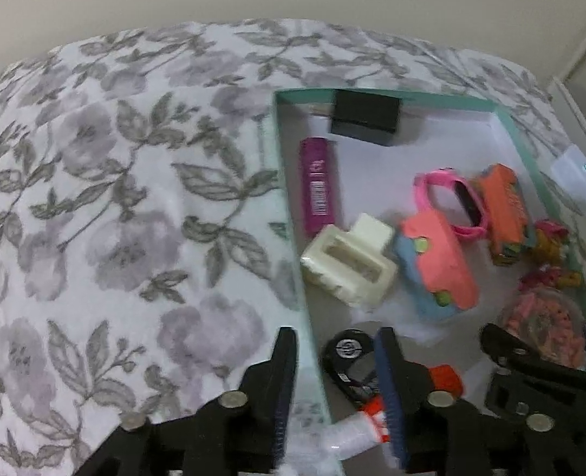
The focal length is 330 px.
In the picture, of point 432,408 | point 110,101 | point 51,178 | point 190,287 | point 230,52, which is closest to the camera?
point 432,408

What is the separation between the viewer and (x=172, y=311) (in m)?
0.20

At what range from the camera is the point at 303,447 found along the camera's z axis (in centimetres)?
16.6

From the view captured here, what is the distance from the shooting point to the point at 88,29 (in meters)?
0.32

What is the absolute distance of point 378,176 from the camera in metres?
0.24

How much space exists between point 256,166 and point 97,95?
0.649ft

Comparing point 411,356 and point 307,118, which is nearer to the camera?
point 411,356

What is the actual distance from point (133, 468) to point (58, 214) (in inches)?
9.30

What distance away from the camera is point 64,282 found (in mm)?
196

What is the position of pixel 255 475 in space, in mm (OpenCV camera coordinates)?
(-26, 136, 157)

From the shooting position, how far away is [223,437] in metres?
0.06

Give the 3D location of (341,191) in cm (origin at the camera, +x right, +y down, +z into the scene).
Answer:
(3.4, -3.4, 23.6)

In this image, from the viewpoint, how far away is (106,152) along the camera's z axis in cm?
24.2

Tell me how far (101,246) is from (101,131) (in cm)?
11.3

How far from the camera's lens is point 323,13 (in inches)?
13.41

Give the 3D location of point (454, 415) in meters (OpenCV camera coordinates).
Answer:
(0.037, 0.042, 0.064)

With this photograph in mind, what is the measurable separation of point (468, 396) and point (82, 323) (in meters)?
0.26

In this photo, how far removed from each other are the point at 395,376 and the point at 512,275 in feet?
0.64

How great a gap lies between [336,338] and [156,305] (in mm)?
113

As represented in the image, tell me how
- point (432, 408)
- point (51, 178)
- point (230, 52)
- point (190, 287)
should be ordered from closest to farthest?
1. point (432, 408)
2. point (190, 287)
3. point (51, 178)
4. point (230, 52)

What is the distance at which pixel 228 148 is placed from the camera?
249 mm

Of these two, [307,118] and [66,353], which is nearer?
[66,353]

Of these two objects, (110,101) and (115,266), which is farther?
(110,101)
